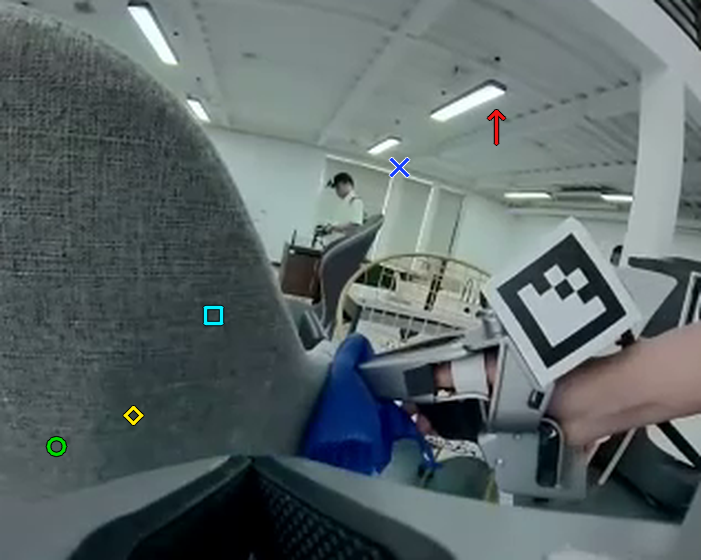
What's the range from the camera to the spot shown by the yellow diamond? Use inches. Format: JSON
{"result_in": 4.3}
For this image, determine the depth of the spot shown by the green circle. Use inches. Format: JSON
{"result_in": 3.6}
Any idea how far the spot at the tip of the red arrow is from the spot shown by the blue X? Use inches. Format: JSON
{"result_in": 79.6}
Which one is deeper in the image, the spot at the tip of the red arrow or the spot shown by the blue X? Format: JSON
{"result": "spot shown by the blue X"}
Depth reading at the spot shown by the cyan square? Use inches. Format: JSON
{"result_in": 4.6}
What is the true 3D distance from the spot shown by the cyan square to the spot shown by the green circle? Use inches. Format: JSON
{"result_in": 3.5}
